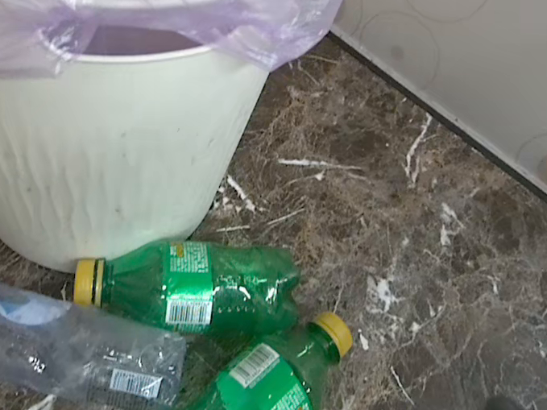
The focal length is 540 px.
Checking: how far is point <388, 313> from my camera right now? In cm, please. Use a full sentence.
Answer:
The range from the camera to point <388, 313> is 47.9 cm.
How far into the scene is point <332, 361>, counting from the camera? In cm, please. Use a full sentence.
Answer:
The camera is separated from point <332, 361> by 40.6 cm.
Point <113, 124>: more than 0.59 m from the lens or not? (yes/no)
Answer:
No
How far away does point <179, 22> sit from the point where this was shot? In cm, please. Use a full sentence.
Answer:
The estimated depth of point <179, 22> from the camera is 20.0 cm.
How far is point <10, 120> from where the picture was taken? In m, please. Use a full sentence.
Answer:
The camera is separated from point <10, 120> by 0.252 m.
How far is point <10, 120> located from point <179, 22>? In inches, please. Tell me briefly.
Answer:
Straight-line distance, point <10, 120> to point <179, 22>: 4.4 in.
